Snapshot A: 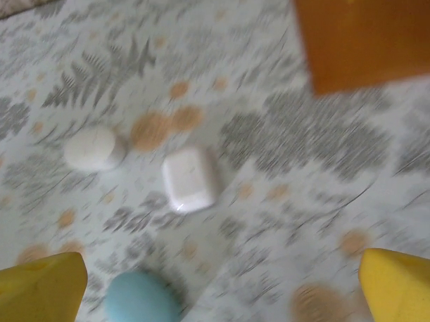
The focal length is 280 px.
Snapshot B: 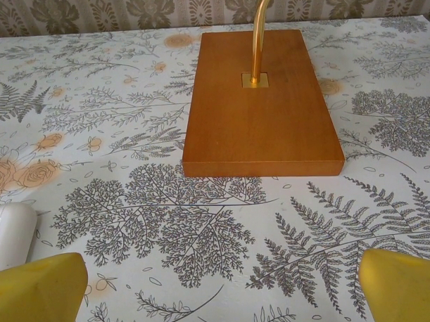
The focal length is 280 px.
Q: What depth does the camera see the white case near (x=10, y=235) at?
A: about 0.173 meters
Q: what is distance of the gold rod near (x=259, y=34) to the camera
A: about 0.232 meters
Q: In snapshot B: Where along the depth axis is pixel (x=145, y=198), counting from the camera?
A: about 0.209 meters
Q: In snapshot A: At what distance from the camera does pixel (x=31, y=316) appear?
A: about 0.070 meters
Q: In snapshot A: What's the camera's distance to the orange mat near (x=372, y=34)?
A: about 0.242 meters
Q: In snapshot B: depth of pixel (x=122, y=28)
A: about 0.419 meters
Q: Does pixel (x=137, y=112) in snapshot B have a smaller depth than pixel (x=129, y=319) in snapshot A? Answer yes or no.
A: no
